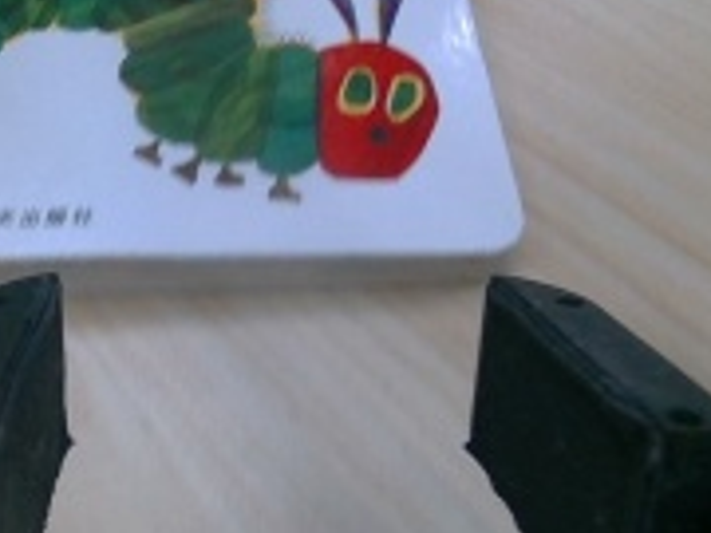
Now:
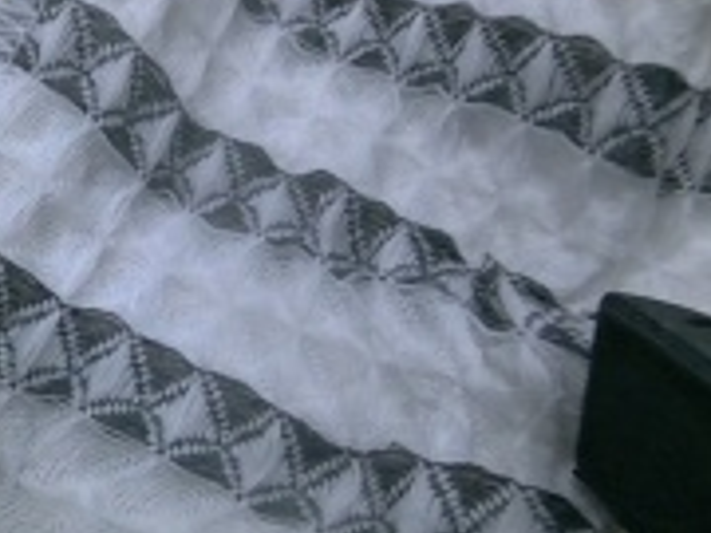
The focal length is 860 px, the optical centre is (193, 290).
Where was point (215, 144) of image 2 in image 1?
out of view
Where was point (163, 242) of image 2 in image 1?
out of view
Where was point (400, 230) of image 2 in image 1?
out of view
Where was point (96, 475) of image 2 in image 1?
out of view
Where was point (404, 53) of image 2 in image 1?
out of view
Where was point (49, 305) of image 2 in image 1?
out of view
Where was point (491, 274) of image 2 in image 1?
out of view
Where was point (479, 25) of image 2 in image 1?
out of view
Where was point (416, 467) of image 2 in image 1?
out of view
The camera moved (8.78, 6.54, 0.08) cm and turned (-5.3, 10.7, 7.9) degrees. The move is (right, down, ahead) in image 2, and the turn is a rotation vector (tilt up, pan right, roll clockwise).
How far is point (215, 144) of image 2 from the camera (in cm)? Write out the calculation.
Match in image 1: out of view, so can't triangulate
Estimated depth ~ 11.7 cm
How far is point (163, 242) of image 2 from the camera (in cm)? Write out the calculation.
Match in image 1: out of view, so can't triangulate
Estimated depth ~ 10.5 cm
